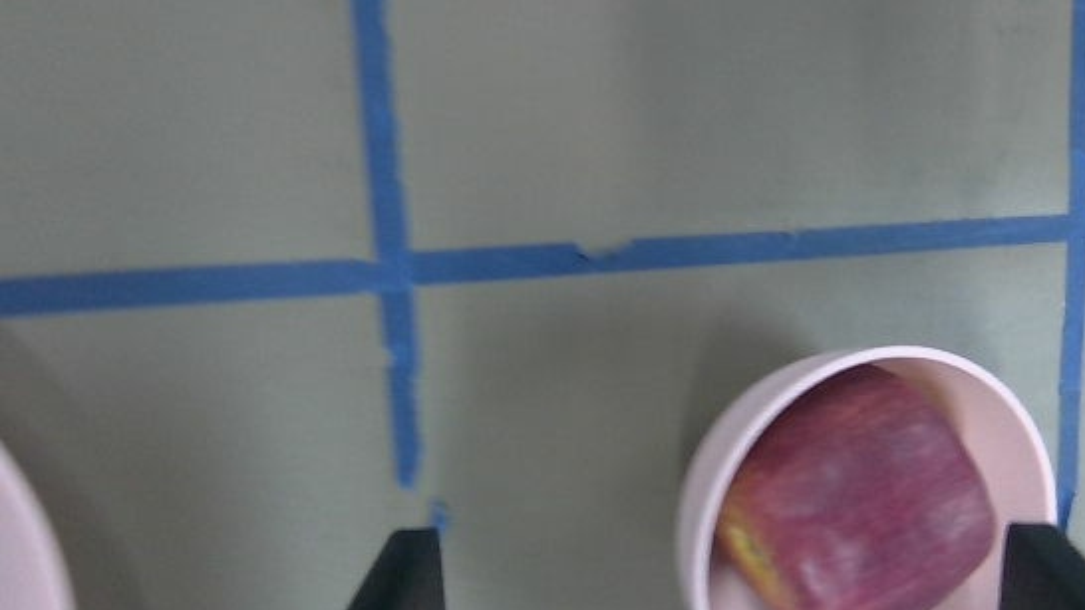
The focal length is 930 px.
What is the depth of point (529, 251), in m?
0.27
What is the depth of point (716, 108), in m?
0.29
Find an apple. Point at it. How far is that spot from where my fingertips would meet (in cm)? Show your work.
Where the fingertips would meet: pixel (719, 553), depth: about 15.9 cm
Apple: pixel (855, 525), depth: about 24.7 cm
Forward = object depth - fingertip depth = 24.7 - 15.9 = 8.8 cm
Right of the fingertips: about 4.2 cm
Down from the fingertips: about 1.4 cm
Straight-line distance = sqrt(forward^2 + right^2 + down^2) = sqrt(8.8^2 + 4.2^2 + 1.4^2) = 9.9 cm
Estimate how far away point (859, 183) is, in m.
0.31
